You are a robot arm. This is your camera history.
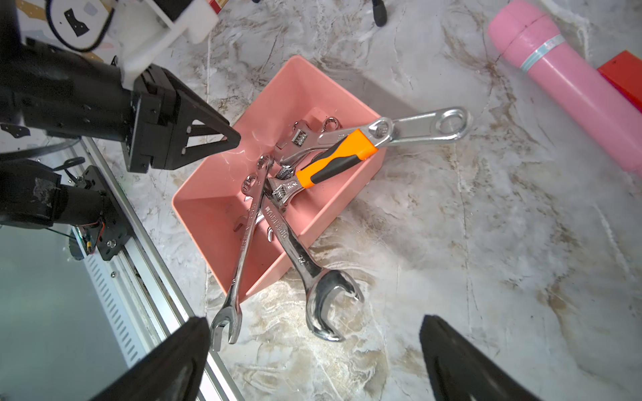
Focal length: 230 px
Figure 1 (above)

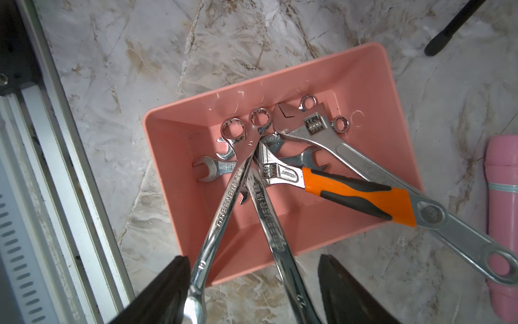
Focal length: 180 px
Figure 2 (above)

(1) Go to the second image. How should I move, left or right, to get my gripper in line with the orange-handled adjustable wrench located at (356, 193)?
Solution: Right.
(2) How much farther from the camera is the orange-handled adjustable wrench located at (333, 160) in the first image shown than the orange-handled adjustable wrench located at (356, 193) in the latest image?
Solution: 57 millimetres.
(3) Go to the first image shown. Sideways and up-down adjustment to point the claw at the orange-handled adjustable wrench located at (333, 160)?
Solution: 16 millimetres to the right, 19 millimetres up.
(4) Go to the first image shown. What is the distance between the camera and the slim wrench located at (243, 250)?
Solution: Roughly 244 millimetres.
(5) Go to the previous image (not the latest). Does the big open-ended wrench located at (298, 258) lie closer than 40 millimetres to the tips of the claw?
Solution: No.
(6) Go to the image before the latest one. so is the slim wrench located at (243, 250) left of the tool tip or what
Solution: Yes.
